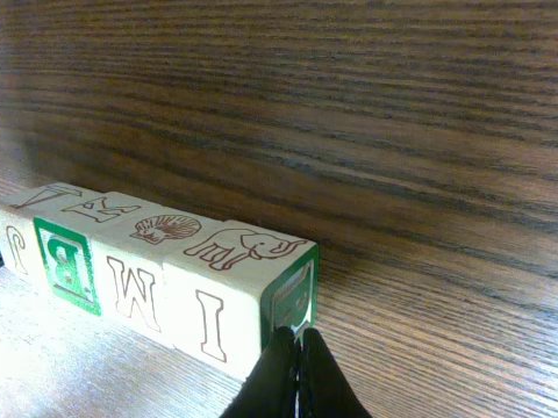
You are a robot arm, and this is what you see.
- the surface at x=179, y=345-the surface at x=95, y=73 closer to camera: surface at x=179, y=345
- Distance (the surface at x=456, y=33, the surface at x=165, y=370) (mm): 171
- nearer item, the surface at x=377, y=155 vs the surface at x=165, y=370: surface at x=377, y=155
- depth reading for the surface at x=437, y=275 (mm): 92
